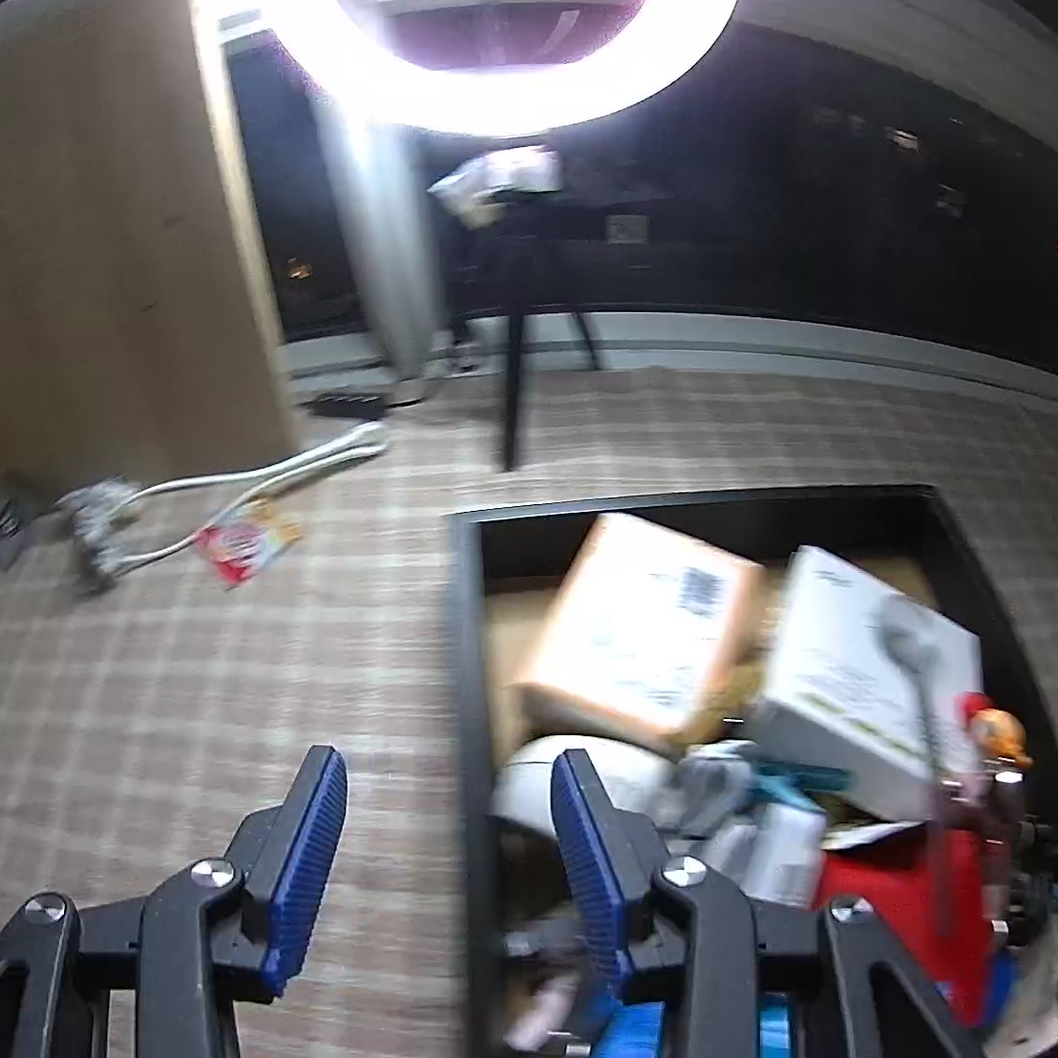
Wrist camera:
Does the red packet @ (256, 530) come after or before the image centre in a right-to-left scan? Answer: After
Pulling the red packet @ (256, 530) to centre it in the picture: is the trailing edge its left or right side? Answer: Left
